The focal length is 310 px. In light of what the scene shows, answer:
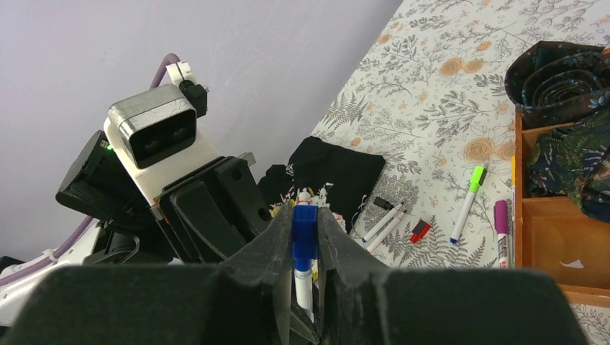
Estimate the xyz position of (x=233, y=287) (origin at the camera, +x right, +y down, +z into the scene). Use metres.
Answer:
(-0.010, 0.015, 0.042)

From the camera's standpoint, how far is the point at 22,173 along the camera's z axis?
0.549 m

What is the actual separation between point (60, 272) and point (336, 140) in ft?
2.091

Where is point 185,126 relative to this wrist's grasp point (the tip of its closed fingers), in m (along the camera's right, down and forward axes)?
(-0.076, -0.049, 0.046)

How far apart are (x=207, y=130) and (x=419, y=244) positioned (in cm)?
48.7

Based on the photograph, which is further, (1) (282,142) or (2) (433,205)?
(1) (282,142)

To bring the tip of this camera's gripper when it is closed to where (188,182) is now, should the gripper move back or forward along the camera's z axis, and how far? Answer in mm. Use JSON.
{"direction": "forward", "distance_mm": 54}

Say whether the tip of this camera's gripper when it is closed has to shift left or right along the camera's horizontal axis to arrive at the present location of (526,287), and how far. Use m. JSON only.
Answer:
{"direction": "right", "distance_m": 0.024}

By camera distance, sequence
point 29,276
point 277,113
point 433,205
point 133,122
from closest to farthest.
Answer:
1. point 133,122
2. point 29,276
3. point 433,205
4. point 277,113

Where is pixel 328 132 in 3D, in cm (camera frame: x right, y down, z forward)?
(4.5, -9.7, 69.2)

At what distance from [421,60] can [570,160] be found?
0.378m

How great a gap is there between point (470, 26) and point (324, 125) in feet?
1.096

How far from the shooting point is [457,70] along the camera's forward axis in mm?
520

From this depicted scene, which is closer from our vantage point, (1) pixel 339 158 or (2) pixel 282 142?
(1) pixel 339 158

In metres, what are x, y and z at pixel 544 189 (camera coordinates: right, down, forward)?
(0.238, 0.013, 0.311)

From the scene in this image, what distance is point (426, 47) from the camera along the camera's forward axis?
59.9cm

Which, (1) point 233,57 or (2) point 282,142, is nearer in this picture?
(1) point 233,57

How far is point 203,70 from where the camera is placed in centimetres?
62.8

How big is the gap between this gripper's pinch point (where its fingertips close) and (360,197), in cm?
37.6

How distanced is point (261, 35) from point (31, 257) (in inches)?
25.10

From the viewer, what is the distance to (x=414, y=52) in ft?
2.019

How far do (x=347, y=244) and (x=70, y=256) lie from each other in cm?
35.4

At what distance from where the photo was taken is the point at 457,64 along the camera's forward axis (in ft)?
1.722

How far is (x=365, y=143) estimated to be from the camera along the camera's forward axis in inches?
23.35

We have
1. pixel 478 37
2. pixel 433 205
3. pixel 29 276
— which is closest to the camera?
pixel 29 276

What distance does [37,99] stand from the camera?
0.521 m

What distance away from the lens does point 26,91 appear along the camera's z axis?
511 millimetres
